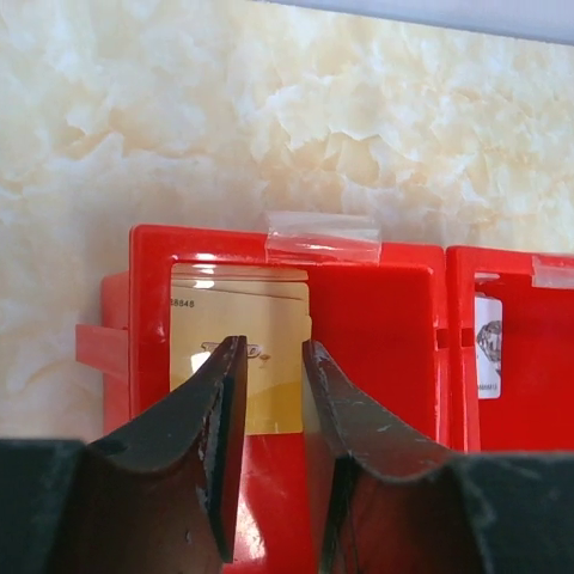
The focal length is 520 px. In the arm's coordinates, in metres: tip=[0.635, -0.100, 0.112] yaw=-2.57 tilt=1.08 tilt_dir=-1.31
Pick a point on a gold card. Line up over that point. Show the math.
Gold card: pixel (214, 316)
Going straight down, the gripper lands at: (174, 354)
Error right in the image ≈ 0.010 m
Error up in the image ≈ 0.015 m
Image right, in the arm's axes = (cos(yaw), sin(yaw)) = (cos(-2.57), sin(-2.57)) = (-0.841, -0.541)
Image up, in the arm's axes = (-sin(yaw), cos(yaw)) = (0.541, -0.841)
Move = error right · image right + error up · image up = 0.010 · (-0.841, -0.541) + 0.015 · (0.541, -0.841) = (0.000, -0.018) m
Target = tip + move = (0.635, -0.100) + (0.000, -0.018) = (0.635, -0.118) m
Length of the move = √(0.000² + (-0.018)²) = 0.018 m
Lined up to begin with (within 0.02 m)? 0.018 < 0.02, so yes
